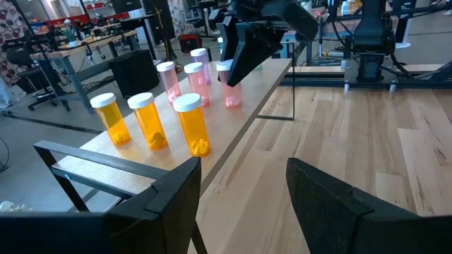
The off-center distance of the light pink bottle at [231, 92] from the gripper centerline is 0.2 inches left.
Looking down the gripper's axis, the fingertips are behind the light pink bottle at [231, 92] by 8.5 inches.
